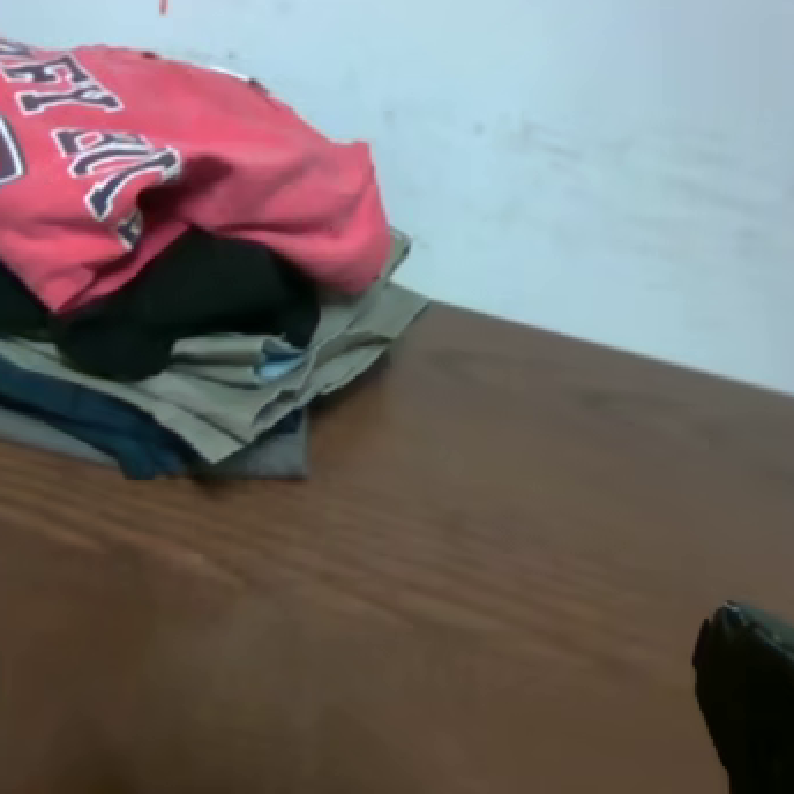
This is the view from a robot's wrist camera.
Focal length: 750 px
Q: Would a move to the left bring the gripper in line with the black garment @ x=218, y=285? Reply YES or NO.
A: YES
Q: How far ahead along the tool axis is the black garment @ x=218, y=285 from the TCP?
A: About 0.263m.
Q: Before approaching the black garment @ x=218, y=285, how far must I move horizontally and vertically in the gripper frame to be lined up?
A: Left 0.059m / down 0.042m.
